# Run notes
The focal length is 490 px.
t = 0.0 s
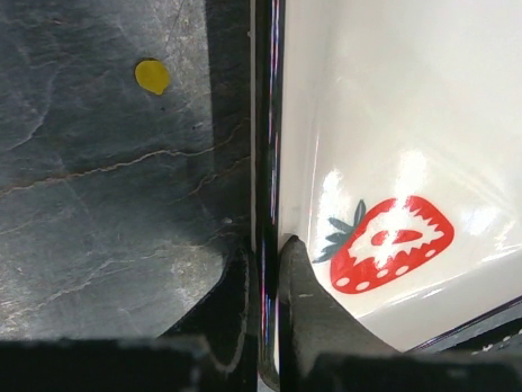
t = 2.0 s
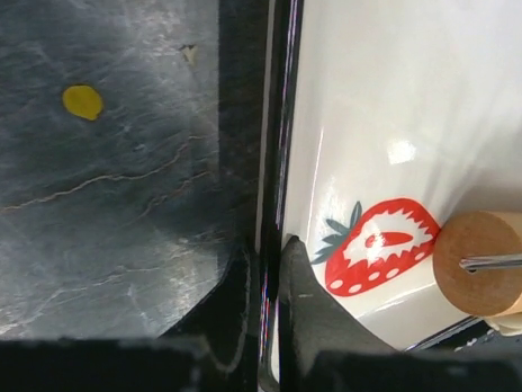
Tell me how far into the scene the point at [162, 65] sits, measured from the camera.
Its depth is about 10.5cm.
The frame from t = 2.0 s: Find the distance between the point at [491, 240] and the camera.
It's about 18.0cm away.
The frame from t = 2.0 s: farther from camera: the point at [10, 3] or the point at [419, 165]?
I think the point at [419, 165].
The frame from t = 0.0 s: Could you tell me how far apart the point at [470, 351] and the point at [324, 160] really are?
19.7cm or so.
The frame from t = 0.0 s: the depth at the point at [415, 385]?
It's roughly 3.2cm from the lens.
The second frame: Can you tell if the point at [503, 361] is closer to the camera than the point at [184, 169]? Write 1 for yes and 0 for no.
1
